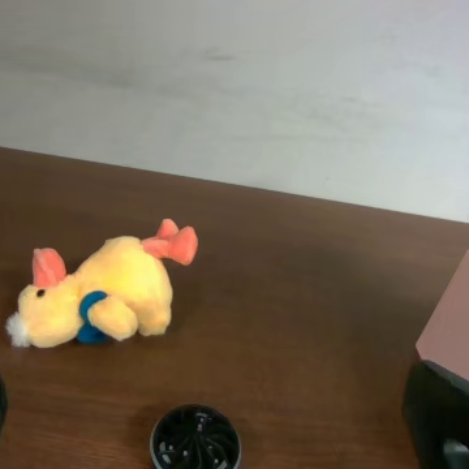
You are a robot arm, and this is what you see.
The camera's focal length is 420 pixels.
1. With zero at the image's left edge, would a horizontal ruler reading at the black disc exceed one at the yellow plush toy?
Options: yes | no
yes
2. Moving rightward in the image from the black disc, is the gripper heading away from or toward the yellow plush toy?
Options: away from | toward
away from
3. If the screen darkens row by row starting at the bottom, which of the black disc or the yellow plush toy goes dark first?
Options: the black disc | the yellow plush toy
the black disc
